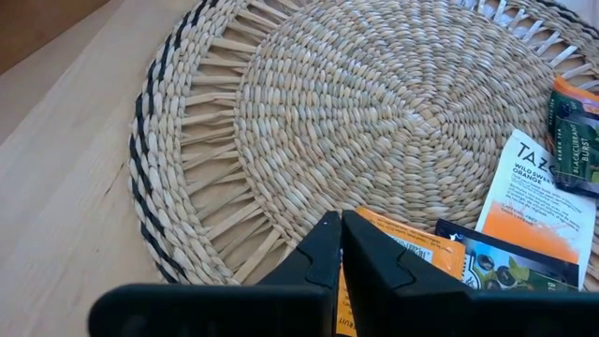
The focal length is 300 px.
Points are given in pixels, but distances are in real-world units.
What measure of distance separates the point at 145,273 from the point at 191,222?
1.37 inches

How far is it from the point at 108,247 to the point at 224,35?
16.6 cm

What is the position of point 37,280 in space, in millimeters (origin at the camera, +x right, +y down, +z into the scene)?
(-138, 57, 156)

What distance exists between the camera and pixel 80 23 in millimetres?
223

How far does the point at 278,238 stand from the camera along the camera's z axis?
0.172 m

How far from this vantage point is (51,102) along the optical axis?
19.7 centimetres

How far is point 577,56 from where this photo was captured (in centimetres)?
24.5

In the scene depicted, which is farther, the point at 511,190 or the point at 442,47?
the point at 442,47

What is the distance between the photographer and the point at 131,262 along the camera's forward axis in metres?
0.162

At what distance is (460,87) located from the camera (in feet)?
0.739

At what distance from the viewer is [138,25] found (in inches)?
8.96

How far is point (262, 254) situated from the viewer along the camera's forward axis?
16.6 centimetres

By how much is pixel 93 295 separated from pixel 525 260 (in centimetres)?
23.3

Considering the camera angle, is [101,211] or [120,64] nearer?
[101,211]

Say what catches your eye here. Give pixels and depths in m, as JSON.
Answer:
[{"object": "tray", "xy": [318, 122], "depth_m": 0.204}]

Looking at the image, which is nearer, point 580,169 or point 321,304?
point 321,304

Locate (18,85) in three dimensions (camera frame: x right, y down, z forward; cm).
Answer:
(-18.8, -5.7, 19.9)

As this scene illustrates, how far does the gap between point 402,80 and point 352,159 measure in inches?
3.15
